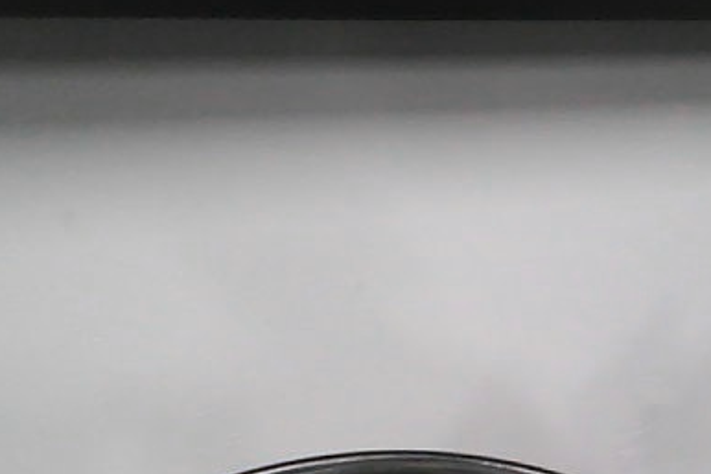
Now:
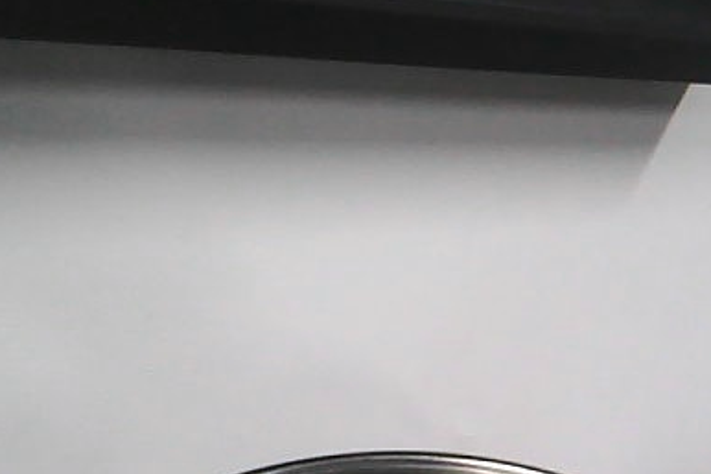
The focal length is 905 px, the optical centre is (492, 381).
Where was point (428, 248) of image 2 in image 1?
[621, 214]
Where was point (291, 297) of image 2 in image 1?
[488, 268]
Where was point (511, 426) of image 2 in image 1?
[705, 396]
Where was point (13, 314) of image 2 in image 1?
[242, 289]
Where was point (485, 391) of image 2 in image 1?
[678, 360]
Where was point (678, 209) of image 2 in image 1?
out of view
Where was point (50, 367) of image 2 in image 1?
[273, 339]
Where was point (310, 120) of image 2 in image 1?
[507, 90]
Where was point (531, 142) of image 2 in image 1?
out of view
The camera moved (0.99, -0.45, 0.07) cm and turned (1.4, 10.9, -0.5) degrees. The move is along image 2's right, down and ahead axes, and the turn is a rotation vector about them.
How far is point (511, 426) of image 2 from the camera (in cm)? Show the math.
Match in image 1: (705, 396)
Lens distortion: small
With the camera's turn undone = (705, 396) rotated by (-1.4, -10.9, 0.5) degrees = (529, 419)
Parallax in x = 529 − 511 = 18 px
Pixels from centre = 529 − 492 = 37 px
Depth = (focal length × move right − pixels from centre × move ahead) ÷ parallax = (905 × 0.99 − 37 × 0.07) ÷ 18 = (895.95 − 2.59) ÷ 18 = 893.36 ÷ 18 = 49.6 cm
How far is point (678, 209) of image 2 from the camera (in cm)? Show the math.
Match in image 1: out of view, so can't triangulate
Estimated depth ≈ 49.7 cm
